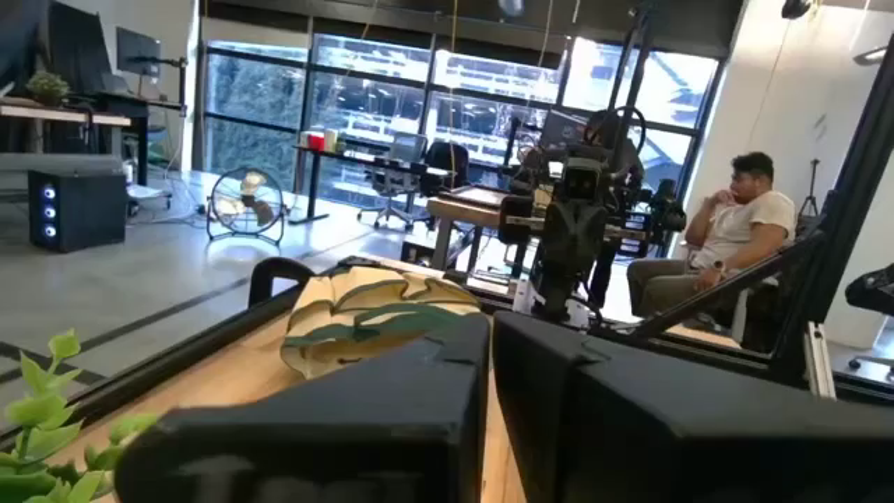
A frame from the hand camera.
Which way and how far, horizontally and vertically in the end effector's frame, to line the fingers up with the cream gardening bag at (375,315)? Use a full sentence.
To center the cream gardening bag at (375,315) on the tool axis, the gripper moves 83 millimeters left and 147 millimeters down.
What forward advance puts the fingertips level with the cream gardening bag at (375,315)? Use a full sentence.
For the fingertips to be even with the cream gardening bag at (375,315), the arm must advance 294 millimeters.
